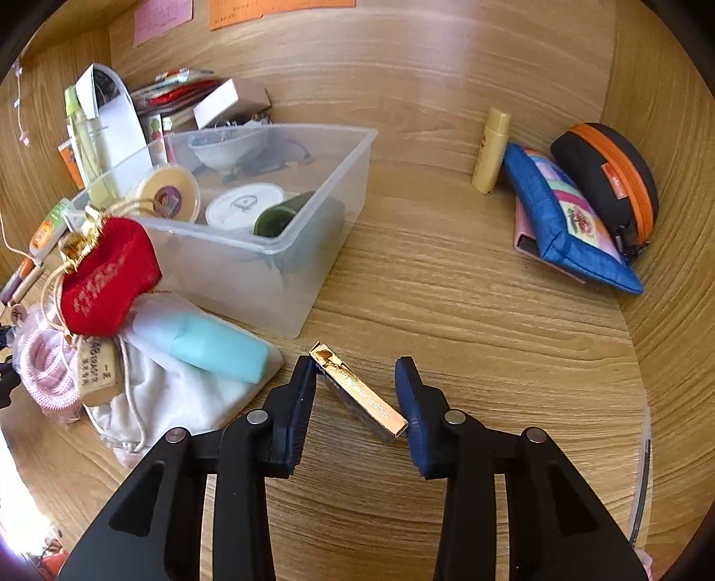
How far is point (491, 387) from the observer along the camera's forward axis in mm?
136

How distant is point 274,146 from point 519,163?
0.241 meters

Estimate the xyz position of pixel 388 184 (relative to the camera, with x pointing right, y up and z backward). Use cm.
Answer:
(3.8, 12.2, -27.9)

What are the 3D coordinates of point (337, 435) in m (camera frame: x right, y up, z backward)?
(-0.008, -0.066, -0.121)

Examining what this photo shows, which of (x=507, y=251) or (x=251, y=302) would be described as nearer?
(x=251, y=302)

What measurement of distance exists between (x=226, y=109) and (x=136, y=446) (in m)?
0.330

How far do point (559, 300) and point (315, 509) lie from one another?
22.1 centimetres

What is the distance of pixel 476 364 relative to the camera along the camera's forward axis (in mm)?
146

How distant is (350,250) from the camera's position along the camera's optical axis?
0.208 metres

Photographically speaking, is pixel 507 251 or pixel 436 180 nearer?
pixel 507 251

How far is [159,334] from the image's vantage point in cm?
10.7

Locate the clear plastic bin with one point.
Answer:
(286, 250)

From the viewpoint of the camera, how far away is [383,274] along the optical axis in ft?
0.628

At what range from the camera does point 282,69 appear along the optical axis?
10.03 inches

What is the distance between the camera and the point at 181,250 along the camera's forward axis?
118 mm

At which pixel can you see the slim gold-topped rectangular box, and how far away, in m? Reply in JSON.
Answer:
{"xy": [358, 391], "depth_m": 0.099}

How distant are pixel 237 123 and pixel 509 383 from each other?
1.230ft

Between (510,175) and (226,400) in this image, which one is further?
(510,175)

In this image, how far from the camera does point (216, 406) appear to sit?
0.348 ft
